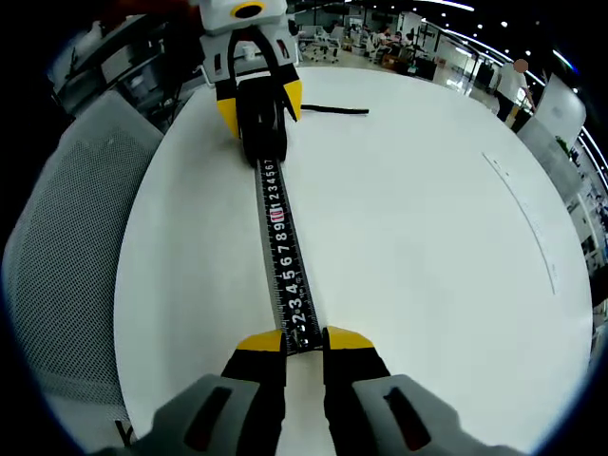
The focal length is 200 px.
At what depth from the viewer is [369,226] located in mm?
169

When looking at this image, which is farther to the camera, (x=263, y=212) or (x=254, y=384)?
(x=263, y=212)

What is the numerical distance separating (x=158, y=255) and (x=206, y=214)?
0.065 meters

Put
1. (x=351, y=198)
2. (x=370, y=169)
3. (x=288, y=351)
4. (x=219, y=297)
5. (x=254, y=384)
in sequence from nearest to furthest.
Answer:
1. (x=254, y=384)
2. (x=288, y=351)
3. (x=219, y=297)
4. (x=351, y=198)
5. (x=370, y=169)

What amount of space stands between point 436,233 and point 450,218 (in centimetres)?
3.3

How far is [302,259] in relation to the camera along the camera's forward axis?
145 millimetres

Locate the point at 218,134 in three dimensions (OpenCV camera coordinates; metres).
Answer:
(-0.128, -0.147, 0.245)

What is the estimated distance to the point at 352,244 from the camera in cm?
16.1

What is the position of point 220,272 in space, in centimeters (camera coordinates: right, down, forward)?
(-6.9, 2.9, 14.8)

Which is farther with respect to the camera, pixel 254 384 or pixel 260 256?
pixel 260 256

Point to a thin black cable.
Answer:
(333, 110)

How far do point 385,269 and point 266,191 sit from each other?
119mm

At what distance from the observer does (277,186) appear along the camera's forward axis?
17.4 centimetres

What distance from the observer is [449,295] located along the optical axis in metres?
0.137

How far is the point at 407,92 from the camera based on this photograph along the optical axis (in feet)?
1.186

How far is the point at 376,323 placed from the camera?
0.427ft

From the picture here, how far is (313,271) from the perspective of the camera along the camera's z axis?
0.492 ft

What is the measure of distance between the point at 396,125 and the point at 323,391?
0.343m
